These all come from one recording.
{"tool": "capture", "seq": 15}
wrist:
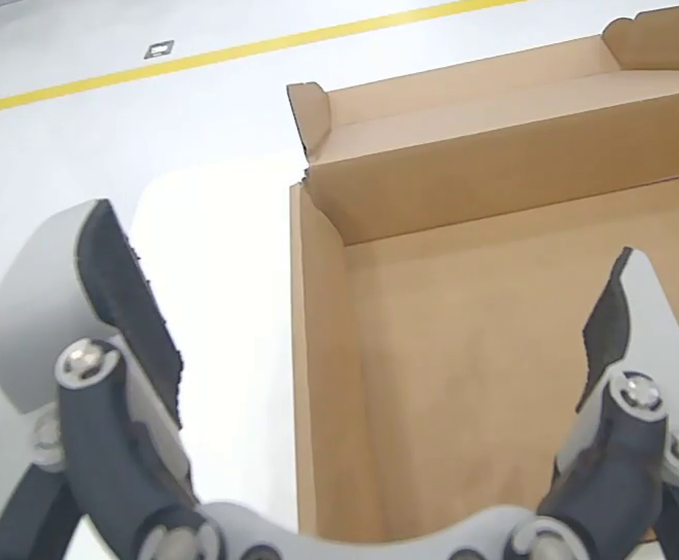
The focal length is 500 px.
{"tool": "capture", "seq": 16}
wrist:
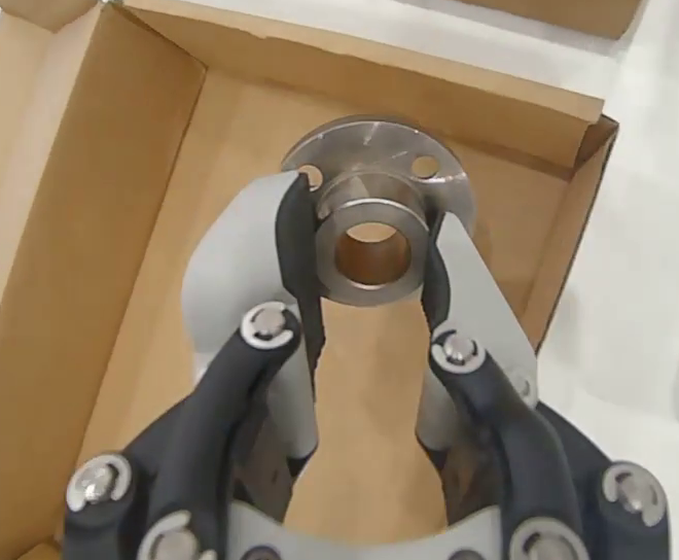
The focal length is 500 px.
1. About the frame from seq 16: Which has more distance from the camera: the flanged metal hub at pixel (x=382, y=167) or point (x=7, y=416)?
point (x=7, y=416)
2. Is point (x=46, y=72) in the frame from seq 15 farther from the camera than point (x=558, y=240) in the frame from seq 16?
yes
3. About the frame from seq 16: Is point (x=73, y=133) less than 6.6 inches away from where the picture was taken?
no
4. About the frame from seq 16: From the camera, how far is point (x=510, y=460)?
2.8 inches
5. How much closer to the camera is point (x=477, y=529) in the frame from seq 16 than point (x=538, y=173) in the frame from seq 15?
9.8 inches
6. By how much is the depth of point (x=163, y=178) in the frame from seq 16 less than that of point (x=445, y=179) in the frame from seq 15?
1.8 inches
